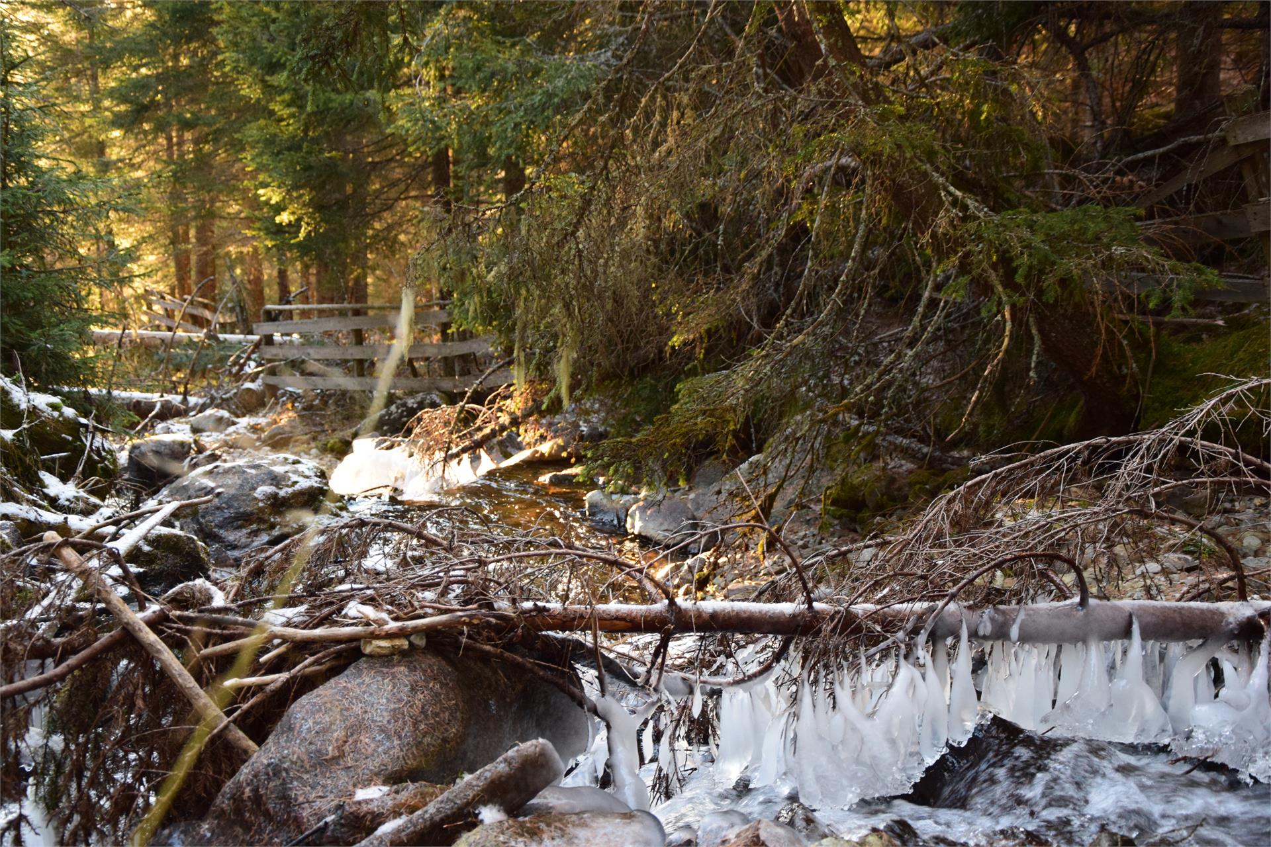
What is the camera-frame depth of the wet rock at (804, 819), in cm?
329.5
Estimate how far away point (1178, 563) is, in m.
4.82
